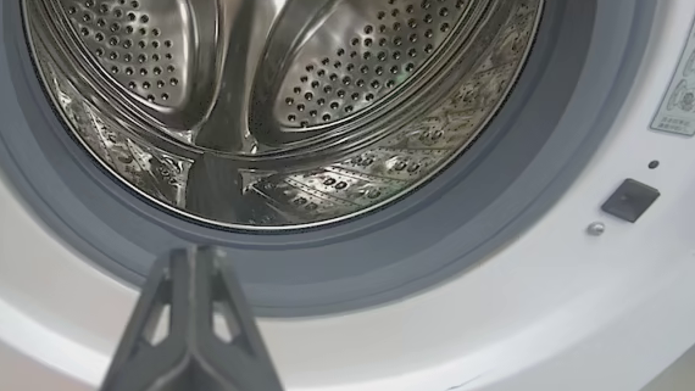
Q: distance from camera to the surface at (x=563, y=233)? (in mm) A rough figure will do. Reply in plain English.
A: 383 mm, roughly.
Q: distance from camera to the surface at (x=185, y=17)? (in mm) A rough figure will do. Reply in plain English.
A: 649 mm, roughly.
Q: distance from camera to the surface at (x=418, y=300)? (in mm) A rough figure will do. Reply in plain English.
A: 402 mm, roughly.
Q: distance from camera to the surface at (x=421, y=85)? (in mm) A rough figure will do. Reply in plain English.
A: 738 mm, roughly.
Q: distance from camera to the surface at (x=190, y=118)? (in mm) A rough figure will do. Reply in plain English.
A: 712 mm, roughly.
